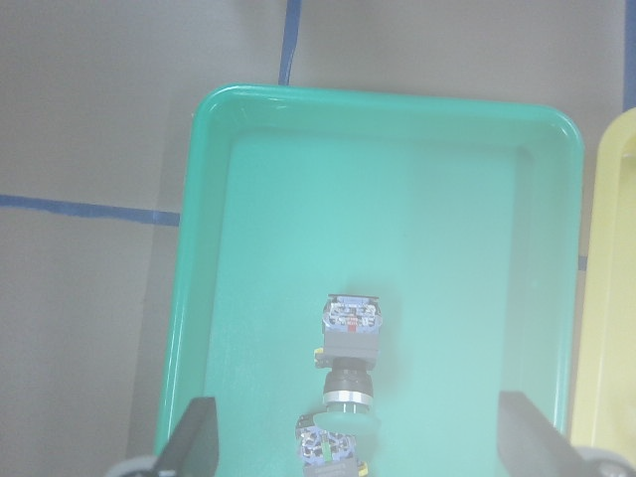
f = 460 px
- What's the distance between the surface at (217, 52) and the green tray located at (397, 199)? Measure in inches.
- ~7 in.
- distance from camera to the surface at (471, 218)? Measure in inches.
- ~12 in.
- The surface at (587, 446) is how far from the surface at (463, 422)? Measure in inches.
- ~3 in.
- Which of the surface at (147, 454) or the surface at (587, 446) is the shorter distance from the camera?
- The surface at (587, 446).
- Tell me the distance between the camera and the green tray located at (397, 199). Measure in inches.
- ~13 in.
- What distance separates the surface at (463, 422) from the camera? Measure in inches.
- ~12 in.
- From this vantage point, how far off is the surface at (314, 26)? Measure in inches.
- ~13 in.
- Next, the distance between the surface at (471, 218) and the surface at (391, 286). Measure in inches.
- ~3 in.
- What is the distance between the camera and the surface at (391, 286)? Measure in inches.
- ~12 in.
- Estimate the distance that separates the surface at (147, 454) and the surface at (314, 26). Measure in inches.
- ~13 in.
